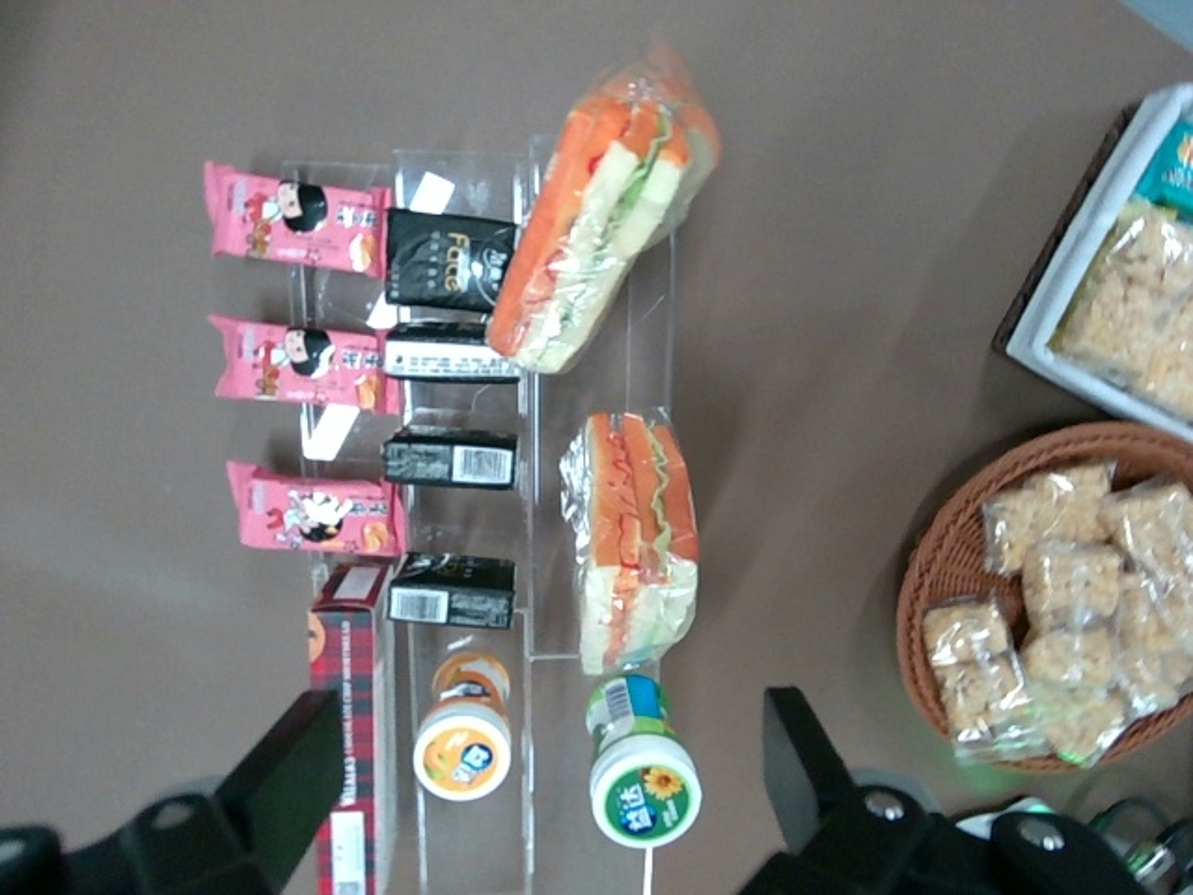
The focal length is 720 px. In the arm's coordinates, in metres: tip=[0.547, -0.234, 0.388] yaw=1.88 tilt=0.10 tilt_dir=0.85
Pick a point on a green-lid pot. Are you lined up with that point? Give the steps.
Green-lid pot: at (645, 782)
Where the gripper would land: (566, 407)
Error right in the image ≈ 0.034 m
Error up in the image ≈ -0.152 m
Image right, in the arm's axes = (cos(yaw), sin(yaw)) = (cos(1.88), sin(1.88)) = (-0.304, 0.953)
Image up, in the arm's axes = (-sin(yaw), cos(yaw)) = (-0.953, -0.304)
Move = error right × image right + error up × image up = 0.034 × (-0.304, 0.953) + (-0.152) × (-0.953, -0.304) = (0.135, 0.079) m
Target = tip + move = (0.547, -0.234) + (0.135, 0.079) = (0.682, -0.155) m
Distance to move = √(0.135² + 0.079²) = 0.156 m
Lined up (within 0.02 m)? 0.156 ≥ 0.02, so no
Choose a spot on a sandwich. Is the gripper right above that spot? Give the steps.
Sandwich: at (638, 537)
Where the gripper would land: (566, 407)
Error right in the image ≈ 0.032 m
Error up in the image ≈ -0.022 m
Image right, in the arm's axes = (cos(yaw), sin(yaw)) = (cos(1.88), sin(1.88)) = (-0.304, 0.953)
Image up, in the arm's axes = (-sin(yaw), cos(yaw)) = (-0.953, -0.304)
Move = error right × image right + error up × image up = 0.032 × (-0.304, 0.953) + (-0.022) × (-0.953, -0.304) = (0.011, 0.037) m
Target = tip + move = (0.547, -0.234) + (0.011, 0.037) = (0.558, -0.197) m
Distance to move = √(0.011² + 0.037²) = 0.039 m
Lined up (within 0.02 m)? 0.039 ≥ 0.02, so no
